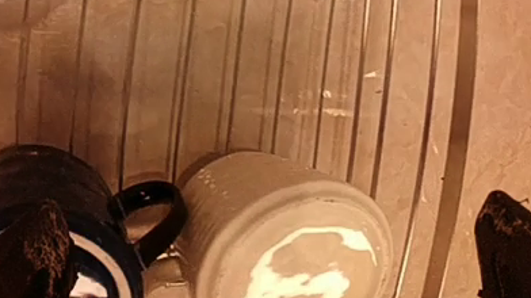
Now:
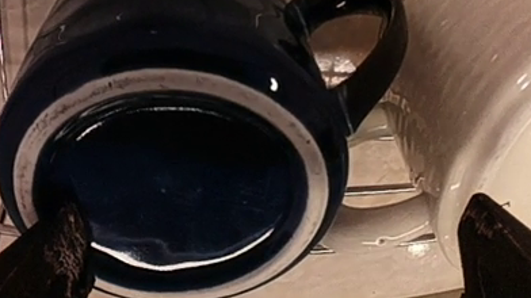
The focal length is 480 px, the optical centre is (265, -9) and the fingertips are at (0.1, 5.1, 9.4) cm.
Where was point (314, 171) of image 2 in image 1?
[122, 286]
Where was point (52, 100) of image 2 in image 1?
out of view
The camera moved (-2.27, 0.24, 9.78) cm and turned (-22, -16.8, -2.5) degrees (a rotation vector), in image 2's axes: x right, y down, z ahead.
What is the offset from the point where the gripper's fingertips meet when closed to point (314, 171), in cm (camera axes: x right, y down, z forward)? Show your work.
In image 1: (122, 286)
Lens distortion: too large to triangulate
Depth ≈ 9.5 cm
Right of the camera ≈ 1.0 cm
Down from the camera ≈ 3.7 cm
Offset = (right, down, depth) - fingertips = (1.0, 3.7, 9.5) - (0.1, 5.1, 9.4) = (0.9, -1.4, 0.1) cm
Between the fingers? maybe
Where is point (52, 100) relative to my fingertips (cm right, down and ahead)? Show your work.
In image 1: out of view, so can't triangulate
Depth ≈ 8.3 cm
Right of the camera ≈ -4.1 cm
Down from the camera ≈ 2.1 cm
Offset = (right, down, depth) - fingertips = (-4.1, 2.1, 8.3) - (0.1, 5.1, 9.4) = (-4.2, -3.0, -1.1) cm
Between the fingers? no
